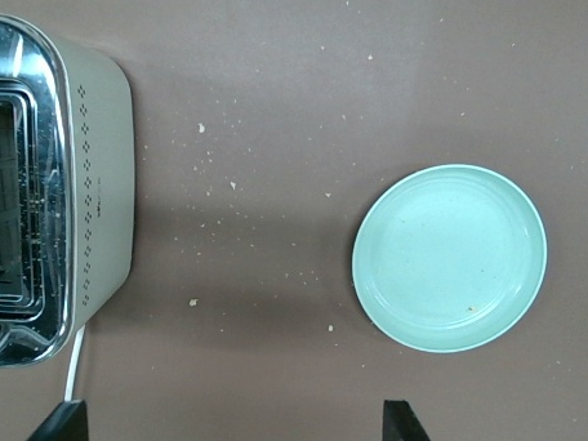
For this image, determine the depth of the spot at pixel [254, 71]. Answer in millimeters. 493 mm
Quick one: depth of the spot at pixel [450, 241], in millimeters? 530 mm
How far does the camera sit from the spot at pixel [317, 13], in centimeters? 48.6 cm
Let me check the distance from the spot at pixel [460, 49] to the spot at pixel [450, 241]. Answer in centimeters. 19.3 cm
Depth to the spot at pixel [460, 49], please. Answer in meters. 0.498 m
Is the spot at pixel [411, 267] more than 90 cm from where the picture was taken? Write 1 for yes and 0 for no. 0
